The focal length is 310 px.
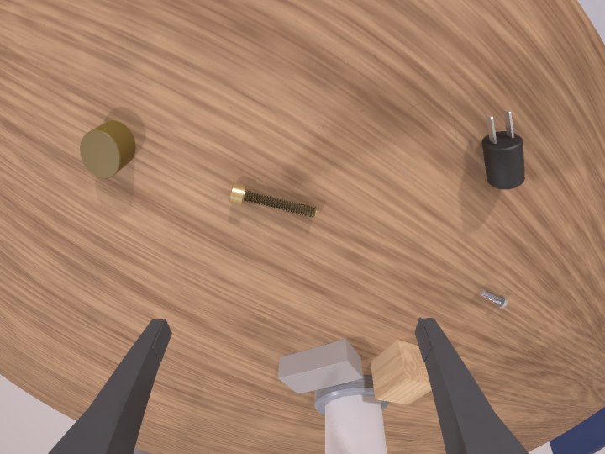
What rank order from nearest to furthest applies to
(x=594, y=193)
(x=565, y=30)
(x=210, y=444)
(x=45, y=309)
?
(x=565, y=30) < (x=594, y=193) < (x=45, y=309) < (x=210, y=444)

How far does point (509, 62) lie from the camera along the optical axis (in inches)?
5.44

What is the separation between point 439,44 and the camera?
13.8 cm

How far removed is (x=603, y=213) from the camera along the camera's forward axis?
7.47 inches

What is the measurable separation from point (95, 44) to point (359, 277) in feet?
0.790

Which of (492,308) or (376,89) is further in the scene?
(492,308)

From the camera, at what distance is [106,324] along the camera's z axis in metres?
0.284

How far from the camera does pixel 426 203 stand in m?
0.194

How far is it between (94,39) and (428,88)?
19.9cm

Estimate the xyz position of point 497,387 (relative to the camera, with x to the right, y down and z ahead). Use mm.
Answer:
(283, 232, 352)

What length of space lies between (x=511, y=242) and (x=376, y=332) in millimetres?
141

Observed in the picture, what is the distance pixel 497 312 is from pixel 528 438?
0.787 metres

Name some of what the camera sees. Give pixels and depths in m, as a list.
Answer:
- cylinder (107, 149): 0.155 m
- cube (400, 374): 0.247 m
- block (321, 366): 0.260 m
- charger (503, 155): 0.147 m
- bolt (293, 207): 0.189 m

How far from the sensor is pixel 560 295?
0.806 feet

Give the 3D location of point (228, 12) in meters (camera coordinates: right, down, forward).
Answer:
(-0.038, -0.111, 0.133)

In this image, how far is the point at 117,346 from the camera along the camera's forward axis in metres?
0.309

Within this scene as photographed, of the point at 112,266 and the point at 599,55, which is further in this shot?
the point at 112,266

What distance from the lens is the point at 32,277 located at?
254 mm
